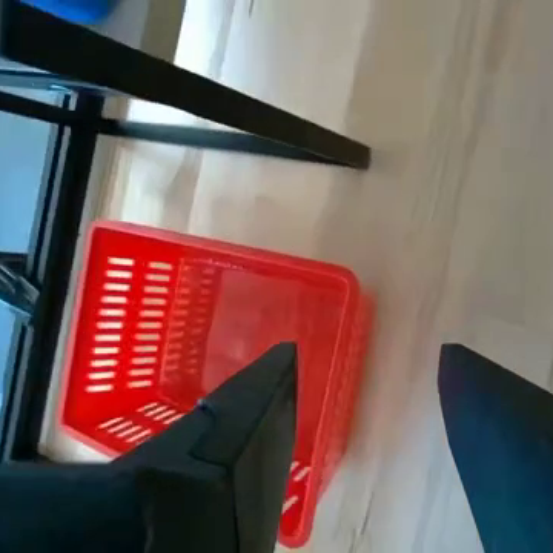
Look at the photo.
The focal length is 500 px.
**Figure out the three-component gripper-frame offset to the shelf leg at (198,100).**
48 mm to the left, 55 mm up and 51 mm forward from the fingertips.

